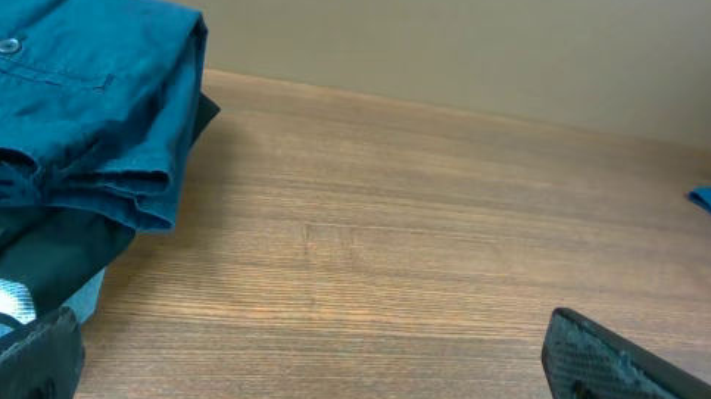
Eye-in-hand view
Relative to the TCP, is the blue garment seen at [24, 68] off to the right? no
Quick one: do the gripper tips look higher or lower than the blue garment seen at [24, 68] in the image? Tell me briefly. In the image, the gripper tips appear lower than the blue garment seen at [24, 68].
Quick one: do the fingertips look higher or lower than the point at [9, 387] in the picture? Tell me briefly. The fingertips are higher in the picture.
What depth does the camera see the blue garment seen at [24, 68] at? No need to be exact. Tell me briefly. In camera coordinates, the blue garment seen at [24, 68] has a depth of 12 inches.
